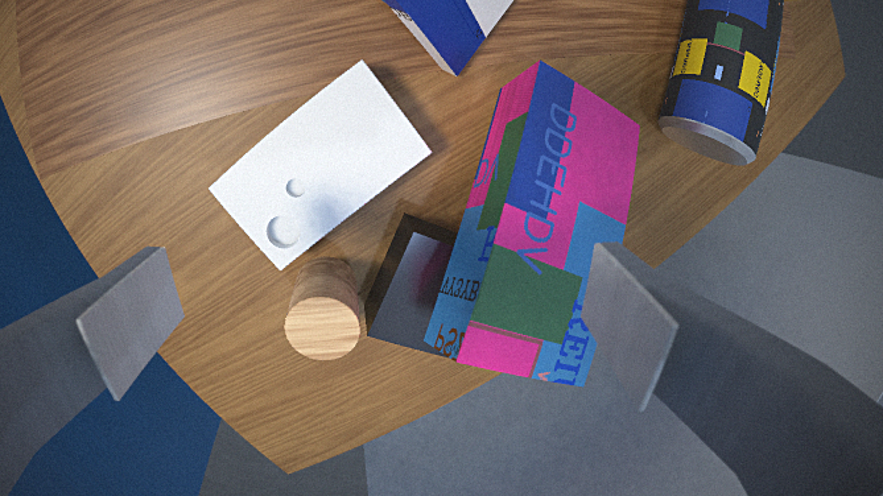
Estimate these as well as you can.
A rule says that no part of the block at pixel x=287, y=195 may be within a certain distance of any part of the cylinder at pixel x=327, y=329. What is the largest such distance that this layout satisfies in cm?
1.1 cm
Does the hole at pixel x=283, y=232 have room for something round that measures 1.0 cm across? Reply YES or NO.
YES
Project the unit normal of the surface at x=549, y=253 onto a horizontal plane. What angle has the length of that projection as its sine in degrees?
22°
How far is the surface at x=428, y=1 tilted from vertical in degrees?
43°
